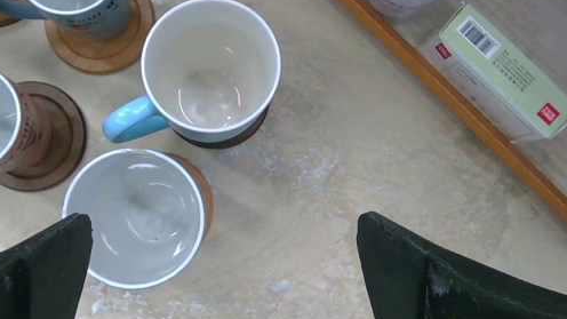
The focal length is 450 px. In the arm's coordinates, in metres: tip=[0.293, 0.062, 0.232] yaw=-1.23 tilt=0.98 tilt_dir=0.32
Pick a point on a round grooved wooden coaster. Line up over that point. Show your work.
Round grooved wooden coaster: at (101, 57)
Going straight down, the gripper lands at: (217, 215)
Error right in the image ≈ -0.096 m
Error up in the image ≈ 0.128 m
Image right, in the arm's axes = (cos(yaw), sin(yaw)) = (cos(-1.23), sin(-1.23)) = (0.334, -0.942)
Image up, in the arm's axes = (-sin(yaw), cos(yaw)) = (0.942, 0.334)
Move = error right · image right + error up · image up = -0.096 · (0.334, -0.942) + 0.128 · (0.942, 0.334) = (0.089, 0.133) m
Goal = tip + move = (0.293, 0.062) + (0.089, 0.133) = (0.382, 0.195) m
Distance to move = √(0.089² + 0.133²) = 0.160 m
Lined up before the move (within 0.02 m)? 0.160 ≥ 0.02, so no
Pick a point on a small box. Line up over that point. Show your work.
Small box: at (472, 53)
Going straight down, the gripper lands at: (217, 215)
Error right in the image ≈ 0.186 m
Error up in the image ≈ 0.119 m
Image right, in the arm's axes = (cos(yaw), sin(yaw)) = (cos(-1.23), sin(-1.23)) = (0.334, -0.942)
Image up, in the arm's axes = (-sin(yaw), cos(yaw)) = (0.942, 0.334)
Move = error right · image right + error up · image up = 0.186 · (0.334, -0.942) + 0.119 · (0.942, 0.334) = (0.174, -0.135) m
Goal = tip + move = (0.293, 0.062) + (0.174, -0.135) = (0.467, -0.073) m
Distance to move = √(0.174² + (-0.135)²) = 0.220 m
Lined up before the move (within 0.02 m)? 0.220 ≥ 0.02, so no
